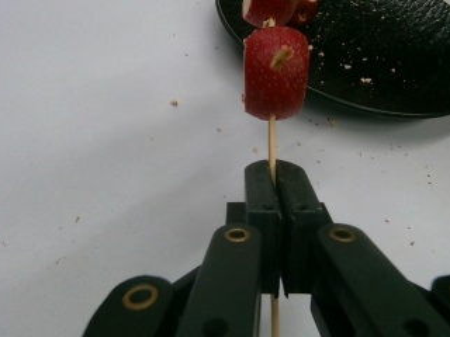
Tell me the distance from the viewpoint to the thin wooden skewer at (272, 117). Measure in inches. Looks like 3.6 inches.
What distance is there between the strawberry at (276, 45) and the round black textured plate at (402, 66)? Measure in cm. approx 18.3 centimeters
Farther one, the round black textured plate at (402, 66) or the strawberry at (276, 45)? Looks like the round black textured plate.
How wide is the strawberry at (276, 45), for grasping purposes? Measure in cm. Approximately 1.7 centimeters.
